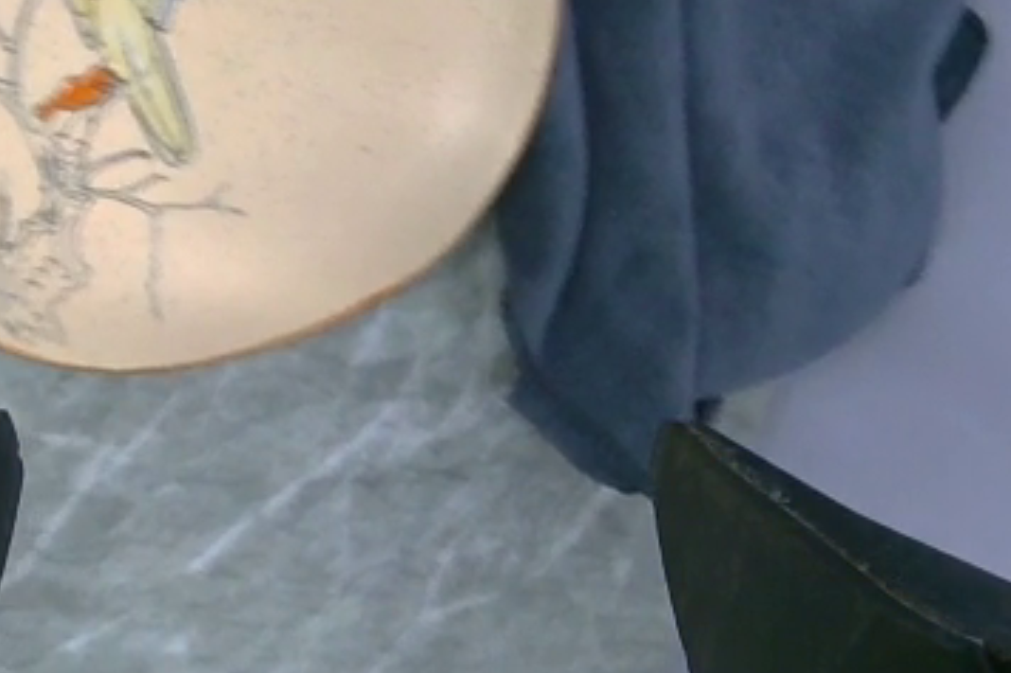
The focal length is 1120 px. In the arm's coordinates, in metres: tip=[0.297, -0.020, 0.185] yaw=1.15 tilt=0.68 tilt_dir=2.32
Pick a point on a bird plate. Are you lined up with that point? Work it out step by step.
Bird plate: at (134, 1)
Spot straight below the gripper: (171, 225)
Gap right in the image ≈ -0.007 m
Gap up in the image ≈ 0.057 m
Image right, in the arm's axes = (cos(yaw), sin(yaw)) = (cos(1.15), sin(1.15)) = (0.408, 0.913)
Image up, in the arm's axes = (-sin(yaw), cos(yaw)) = (-0.913, 0.408)
Move = gap right × image right + gap up × image up = -0.007 × (0.408, 0.913) + 0.057 × (-0.913, 0.408) = (-0.055, 0.017) m
Target = tip + move = (0.297, -0.020) + (-0.055, 0.017) = (0.242, -0.003) m
Distance to move = √((-0.055)² + 0.017²) = 0.058 m
Lined up (within 0.02 m)? 0.058 ≥ 0.02, so no
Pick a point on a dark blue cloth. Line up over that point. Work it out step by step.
Dark blue cloth: at (731, 1)
Spot straight below the gripper: (171, 225)
Gap right in the image ≈ 0.170 m
Gap up in the image ≈ 0.058 m
Image right, in the arm's axes = (cos(yaw), sin(yaw)) = (cos(1.15), sin(1.15)) = (0.408, 0.913)
Image up, in the arm's axes = (-sin(yaw), cos(yaw)) = (-0.913, 0.408)
Move = gap right × image right + gap up × image up = 0.170 × (0.408, 0.913) + 0.058 × (-0.913, 0.408) = (0.016, 0.179) m
Target = tip + move = (0.297, -0.020) + (0.016, 0.179) = (0.313, 0.159) m
Distance to move = √(0.016² + 0.179²) = 0.180 m
Lined up before the move (within 0.02 m)? 0.180 ≥ 0.02, so no
